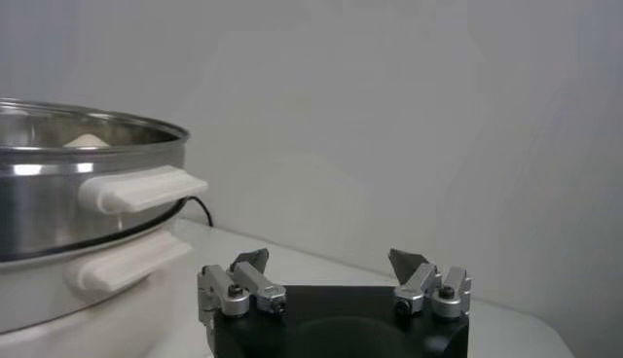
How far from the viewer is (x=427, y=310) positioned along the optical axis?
0.499 ft

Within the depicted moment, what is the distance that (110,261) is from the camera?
23.2 centimetres

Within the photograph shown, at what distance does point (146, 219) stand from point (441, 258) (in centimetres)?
45.1

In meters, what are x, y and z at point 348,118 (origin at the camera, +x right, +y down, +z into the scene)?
(0.057, -0.105, 0.538)

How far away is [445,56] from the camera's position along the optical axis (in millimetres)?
478

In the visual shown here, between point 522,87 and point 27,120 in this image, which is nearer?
point 27,120

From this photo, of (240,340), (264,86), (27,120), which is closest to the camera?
(240,340)

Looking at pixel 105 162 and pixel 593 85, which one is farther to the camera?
pixel 593 85

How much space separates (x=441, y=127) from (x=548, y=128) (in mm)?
145

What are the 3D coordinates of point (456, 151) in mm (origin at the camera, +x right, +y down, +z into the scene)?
(220, -45, 497)

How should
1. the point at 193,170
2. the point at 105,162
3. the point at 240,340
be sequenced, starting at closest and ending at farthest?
the point at 240,340, the point at 105,162, the point at 193,170

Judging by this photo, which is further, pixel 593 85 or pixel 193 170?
pixel 193 170

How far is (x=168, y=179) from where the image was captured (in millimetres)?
260

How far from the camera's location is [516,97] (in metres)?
0.459

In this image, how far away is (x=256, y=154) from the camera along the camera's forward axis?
0.599 m

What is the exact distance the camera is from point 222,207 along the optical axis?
25.20 inches

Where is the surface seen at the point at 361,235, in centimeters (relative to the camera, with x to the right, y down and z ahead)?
(8.3, 9.9, 56.6)

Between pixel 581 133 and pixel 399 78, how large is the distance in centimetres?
26.6

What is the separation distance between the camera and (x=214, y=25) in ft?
1.914

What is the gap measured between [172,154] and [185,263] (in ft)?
0.909

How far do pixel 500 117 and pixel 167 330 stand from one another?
52.9cm

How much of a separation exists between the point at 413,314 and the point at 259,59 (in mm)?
526

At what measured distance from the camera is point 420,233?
536mm
